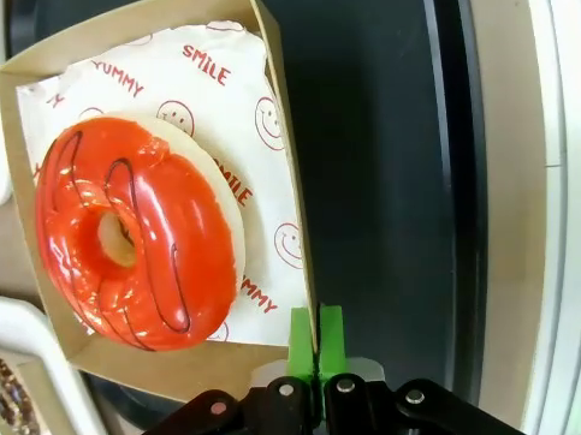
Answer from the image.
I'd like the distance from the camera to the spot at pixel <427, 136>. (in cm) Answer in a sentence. The estimated depth of the spot at pixel <427, 136> from the camera is 18 cm.
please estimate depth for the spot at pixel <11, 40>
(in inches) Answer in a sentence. The z-distance from the camera to the spot at pixel <11, 40> is 9 in.
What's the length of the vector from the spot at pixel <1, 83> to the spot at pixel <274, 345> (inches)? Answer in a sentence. The actual distance between the spot at pixel <1, 83> and the spot at pixel <274, 345> is close to 6 in.
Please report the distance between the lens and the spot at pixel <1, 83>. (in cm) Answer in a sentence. The z-distance from the camera to the spot at pixel <1, 83> is 16 cm.
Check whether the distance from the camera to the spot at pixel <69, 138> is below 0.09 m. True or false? false
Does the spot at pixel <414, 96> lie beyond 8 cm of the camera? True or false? true
